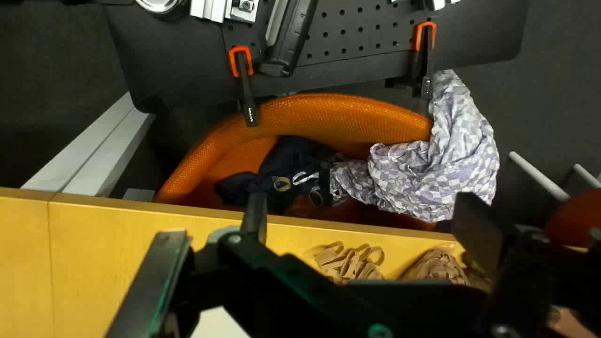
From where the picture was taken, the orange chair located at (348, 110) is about 22 inches away.
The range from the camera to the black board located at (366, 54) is 20 inches.
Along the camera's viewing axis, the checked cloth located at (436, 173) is 21 inches out.
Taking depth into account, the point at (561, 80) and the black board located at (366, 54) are 58 inches apart.
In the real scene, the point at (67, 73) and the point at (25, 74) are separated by 5 inches, point to point.
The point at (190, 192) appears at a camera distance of 28 inches.
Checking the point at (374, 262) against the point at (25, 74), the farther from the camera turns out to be the point at (25, 74).
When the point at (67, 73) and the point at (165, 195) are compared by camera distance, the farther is the point at (67, 73).
